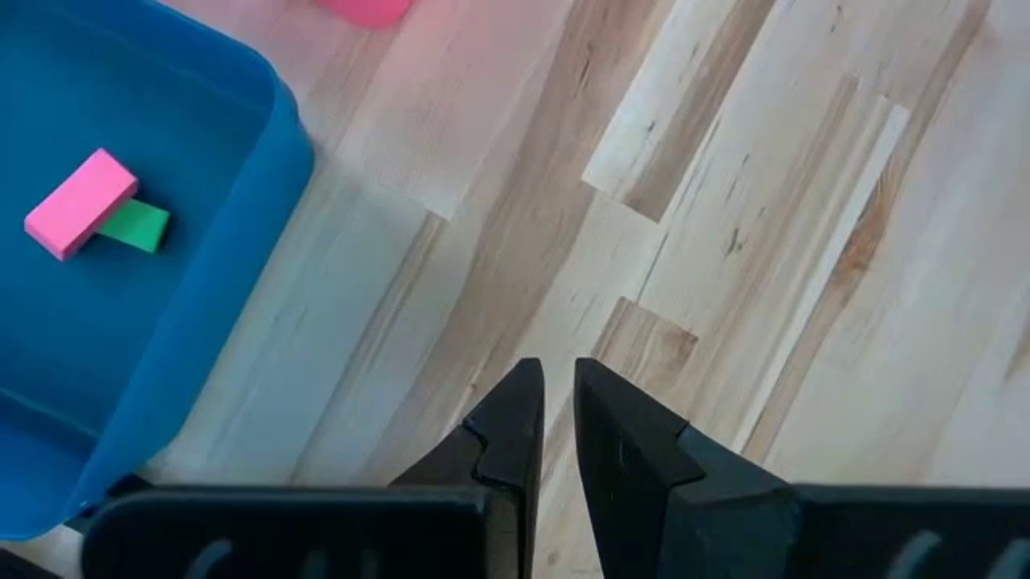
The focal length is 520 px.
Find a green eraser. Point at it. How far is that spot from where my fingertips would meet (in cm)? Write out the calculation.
Where the fingertips would meet: pixel (567, 385), depth ≈ 11.0 cm
Green eraser: pixel (137, 224), depth ≈ 23.0 cm
Forward = object depth − fingertip depth = 23.0 − 11.0 = 12.0 cm
Right of the fingertips ≈ -18.0 cm
Down from the fingertips ≈ -5.0 cm
Distance = √(forward² + right² + down²) = √(12.0² + (-18.0)² + (-5.0)²) = 22.2 cm
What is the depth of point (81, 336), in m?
0.23
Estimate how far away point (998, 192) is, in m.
0.26
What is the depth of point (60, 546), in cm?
23.4
